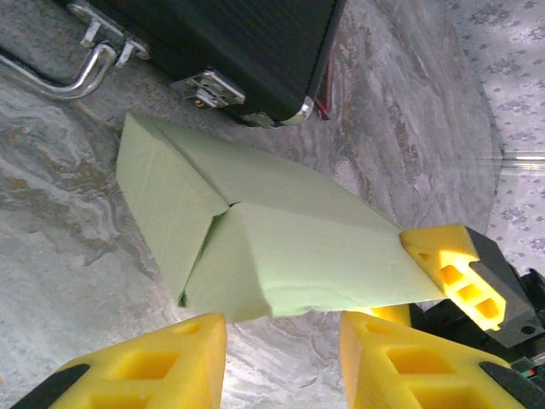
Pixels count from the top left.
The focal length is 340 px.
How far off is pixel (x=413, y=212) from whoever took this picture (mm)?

451 mm

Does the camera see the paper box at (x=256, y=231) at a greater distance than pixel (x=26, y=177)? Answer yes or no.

no

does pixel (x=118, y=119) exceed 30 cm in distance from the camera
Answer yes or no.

no

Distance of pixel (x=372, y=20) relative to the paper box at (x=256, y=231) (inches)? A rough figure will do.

12 in

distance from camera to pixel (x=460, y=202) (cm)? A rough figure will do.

58 cm

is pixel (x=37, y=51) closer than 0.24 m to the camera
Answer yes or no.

yes

